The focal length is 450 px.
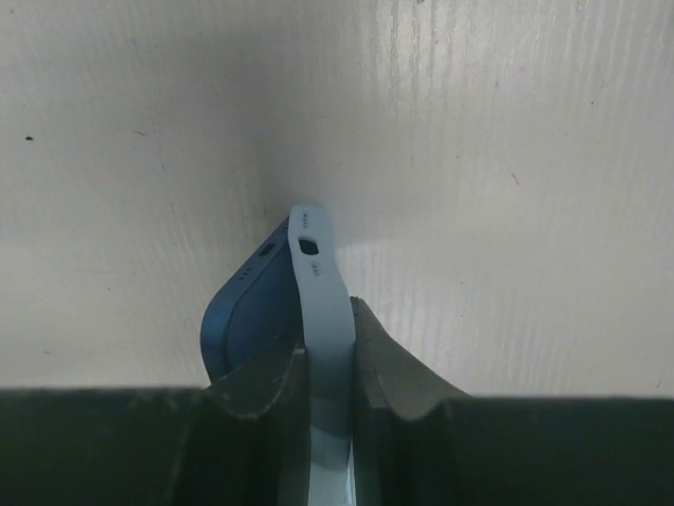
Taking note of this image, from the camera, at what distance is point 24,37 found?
12.7 cm

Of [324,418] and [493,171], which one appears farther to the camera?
[493,171]

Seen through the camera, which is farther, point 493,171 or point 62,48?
point 493,171

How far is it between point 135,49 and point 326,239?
0.078 m

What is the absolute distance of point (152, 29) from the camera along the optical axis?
12.8cm

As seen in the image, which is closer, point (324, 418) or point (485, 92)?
point (324, 418)

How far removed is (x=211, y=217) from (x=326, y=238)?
0.047 m

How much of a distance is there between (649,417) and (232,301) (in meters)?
0.089

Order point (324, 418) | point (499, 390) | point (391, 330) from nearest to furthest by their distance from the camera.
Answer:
point (324, 418)
point (391, 330)
point (499, 390)

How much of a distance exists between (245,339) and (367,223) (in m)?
0.069

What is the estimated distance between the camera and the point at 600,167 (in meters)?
0.157

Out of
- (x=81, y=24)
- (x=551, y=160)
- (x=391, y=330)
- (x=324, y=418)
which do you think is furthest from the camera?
(x=391, y=330)

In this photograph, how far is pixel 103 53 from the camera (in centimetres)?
13.0

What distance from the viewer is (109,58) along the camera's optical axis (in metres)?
0.131

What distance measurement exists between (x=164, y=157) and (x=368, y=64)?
0.071 m

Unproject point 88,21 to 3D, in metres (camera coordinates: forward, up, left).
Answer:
(0.126, 0.065, 0.070)

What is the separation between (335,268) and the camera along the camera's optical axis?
11.5 centimetres

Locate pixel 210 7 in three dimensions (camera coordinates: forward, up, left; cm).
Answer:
(12.6, 6.9, 3.5)

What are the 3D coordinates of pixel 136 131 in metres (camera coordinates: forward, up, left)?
(0.142, 0.038, 0.063)

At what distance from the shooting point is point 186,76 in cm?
13.5

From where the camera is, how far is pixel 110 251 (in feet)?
0.532

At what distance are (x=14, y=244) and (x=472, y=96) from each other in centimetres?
16.5

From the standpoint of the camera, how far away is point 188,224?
15.9 centimetres
